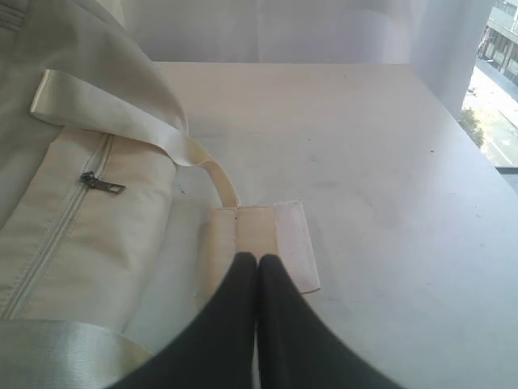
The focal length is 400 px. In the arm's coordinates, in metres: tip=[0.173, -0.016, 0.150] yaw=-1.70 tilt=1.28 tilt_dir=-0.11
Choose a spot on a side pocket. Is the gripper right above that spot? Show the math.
Side pocket: pixel (82, 211)
Going straight down, the gripper lands: below the picture
Error right in the picture ≈ -0.128 m
Error up in the picture ≈ 0.140 m
Picture right, in the arm's axes = (cos(yaw), sin(yaw)) = (cos(-1.70), sin(-1.70)) = (-0.129, -0.992)
Picture up, in the arm's axes = (-sin(yaw), cos(yaw)) = (0.992, -0.129)
Move = error right · picture right + error up · picture up = -0.128 · (-0.129, -0.992) + 0.140 · (0.992, -0.129) = (0.155, 0.109) m
Target = tip + move = (0.173, -0.016) + (0.155, 0.109) = (0.328, 0.093) m
Distance to move = √(0.155² + 0.109²) = 0.189 m
Lined up (within 0.02 m)? 0.189 ≥ 0.02, so no
